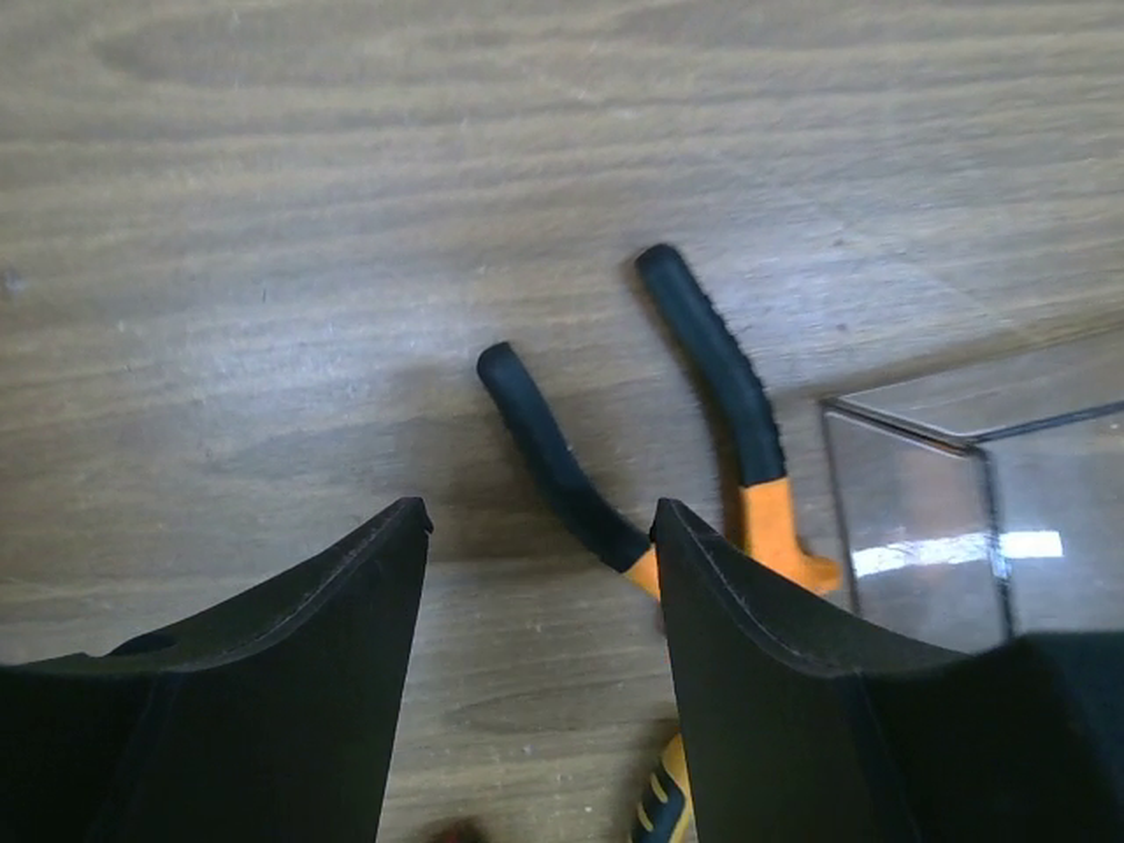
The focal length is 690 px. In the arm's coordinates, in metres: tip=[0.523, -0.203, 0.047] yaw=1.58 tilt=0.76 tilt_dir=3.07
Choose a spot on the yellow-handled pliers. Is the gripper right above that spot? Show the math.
Yellow-handled pliers: pixel (615, 540)
Where the gripper would land: (534, 496)
Gap right in the picture ~ 0.020 m
Gap up in the picture ~ -0.010 m
Picture right, in the arm's axes = (cos(yaw), sin(yaw)) = (cos(1.58), sin(1.58)) = (-0.009, 1.000)
Picture up, in the arm's axes = (-sin(yaw), cos(yaw)) = (-1.000, -0.009)
Move = gap right * picture right + gap up * picture up = 0.020 * (-0.009, 1.000) + (-0.010) * (-1.000, -0.009) = (0.010, 0.020) m
Goal = tip + move = (0.523, -0.203) + (0.010, 0.020) = (0.533, -0.183) m
Distance to move = sqrt(0.010**2 + 0.020**2) = 0.022 m
Lined up (within 0.02 m)? 0.022 >= 0.02, so no
